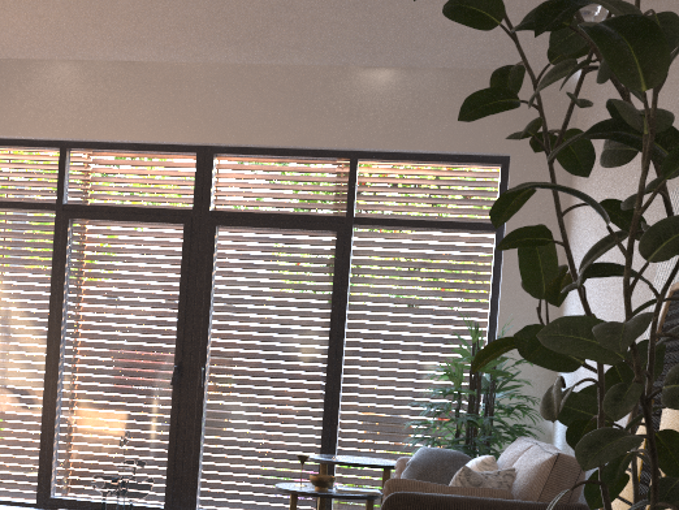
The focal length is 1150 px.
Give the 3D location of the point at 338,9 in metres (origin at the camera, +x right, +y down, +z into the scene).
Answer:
(-0.02, -1.47, 7.30)

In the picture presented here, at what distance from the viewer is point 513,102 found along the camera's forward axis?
3.15 m

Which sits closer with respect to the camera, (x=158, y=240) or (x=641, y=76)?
(x=641, y=76)

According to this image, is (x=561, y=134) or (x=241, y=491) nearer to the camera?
(x=561, y=134)

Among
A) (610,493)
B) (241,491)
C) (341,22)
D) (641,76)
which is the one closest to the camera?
(641,76)

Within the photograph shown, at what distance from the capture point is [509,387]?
26.0ft

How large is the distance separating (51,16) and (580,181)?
3690mm

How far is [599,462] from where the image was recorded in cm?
216

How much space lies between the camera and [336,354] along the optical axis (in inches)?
344

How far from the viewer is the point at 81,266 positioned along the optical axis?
904 centimetres

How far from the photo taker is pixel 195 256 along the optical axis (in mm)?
8900

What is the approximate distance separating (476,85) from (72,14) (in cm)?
298

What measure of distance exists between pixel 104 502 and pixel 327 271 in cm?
336

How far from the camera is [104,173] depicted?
910 cm

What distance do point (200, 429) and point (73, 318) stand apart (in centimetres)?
137

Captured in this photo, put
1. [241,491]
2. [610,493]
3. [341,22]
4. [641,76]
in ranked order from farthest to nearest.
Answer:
[241,491], [341,22], [610,493], [641,76]

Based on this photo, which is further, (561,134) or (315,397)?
(315,397)

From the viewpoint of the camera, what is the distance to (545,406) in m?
2.43

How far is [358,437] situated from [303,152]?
2199mm

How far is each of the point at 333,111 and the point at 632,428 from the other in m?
6.18

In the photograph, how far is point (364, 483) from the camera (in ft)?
28.5

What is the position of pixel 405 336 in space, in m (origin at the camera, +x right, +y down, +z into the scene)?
(0.49, 0.62, 8.78)

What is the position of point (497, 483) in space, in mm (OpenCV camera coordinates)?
(757, 1091, 5531)
